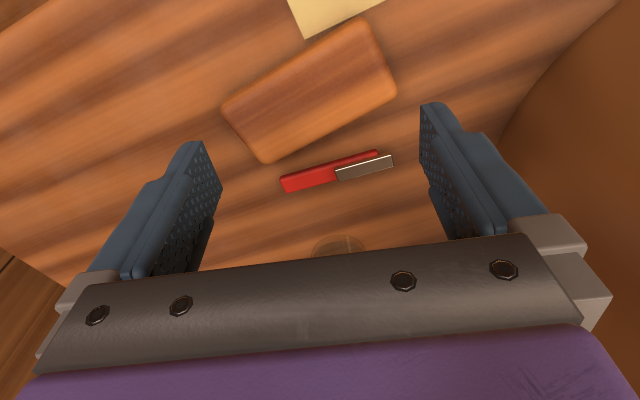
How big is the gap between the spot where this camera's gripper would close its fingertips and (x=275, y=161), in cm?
12.0

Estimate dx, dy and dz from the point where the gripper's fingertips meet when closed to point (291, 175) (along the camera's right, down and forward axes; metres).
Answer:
(-0.022, 0.001, 0.140)

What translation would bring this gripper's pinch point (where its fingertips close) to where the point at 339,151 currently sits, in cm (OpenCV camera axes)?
(2.0, -1.8, 13.1)

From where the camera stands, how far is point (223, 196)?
1.028 feet

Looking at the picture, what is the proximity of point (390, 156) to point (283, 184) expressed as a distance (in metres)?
0.096

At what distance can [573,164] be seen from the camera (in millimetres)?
201

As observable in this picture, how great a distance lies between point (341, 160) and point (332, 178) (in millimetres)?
19

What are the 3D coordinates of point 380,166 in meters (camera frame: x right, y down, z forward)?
(0.050, -0.028, 0.277)

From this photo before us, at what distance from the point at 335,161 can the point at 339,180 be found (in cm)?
1.7

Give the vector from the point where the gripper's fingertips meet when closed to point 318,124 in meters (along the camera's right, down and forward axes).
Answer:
(0.002, -0.032, 0.091)

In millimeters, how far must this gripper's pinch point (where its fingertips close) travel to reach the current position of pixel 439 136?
57

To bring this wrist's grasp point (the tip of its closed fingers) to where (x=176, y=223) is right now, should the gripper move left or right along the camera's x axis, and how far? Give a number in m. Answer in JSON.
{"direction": "left", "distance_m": 0.047}

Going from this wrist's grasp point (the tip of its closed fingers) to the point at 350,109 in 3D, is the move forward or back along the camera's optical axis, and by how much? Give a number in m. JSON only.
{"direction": "forward", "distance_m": 0.084}

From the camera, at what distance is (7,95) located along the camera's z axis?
248 millimetres

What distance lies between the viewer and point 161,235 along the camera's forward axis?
102mm

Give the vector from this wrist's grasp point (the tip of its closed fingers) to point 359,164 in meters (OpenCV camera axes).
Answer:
(0.036, -0.007, 0.124)

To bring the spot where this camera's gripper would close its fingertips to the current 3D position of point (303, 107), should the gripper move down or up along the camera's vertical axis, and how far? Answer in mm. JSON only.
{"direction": "up", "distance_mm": 42}

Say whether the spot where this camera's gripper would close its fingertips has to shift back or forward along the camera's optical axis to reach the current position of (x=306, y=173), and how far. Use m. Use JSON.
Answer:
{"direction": "forward", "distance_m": 0.136}

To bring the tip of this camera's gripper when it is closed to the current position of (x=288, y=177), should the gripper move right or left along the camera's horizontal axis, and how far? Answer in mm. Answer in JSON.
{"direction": "left", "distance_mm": 25}

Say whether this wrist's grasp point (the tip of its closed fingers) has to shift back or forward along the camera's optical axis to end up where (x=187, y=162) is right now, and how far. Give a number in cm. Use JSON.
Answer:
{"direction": "back", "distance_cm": 1.9}
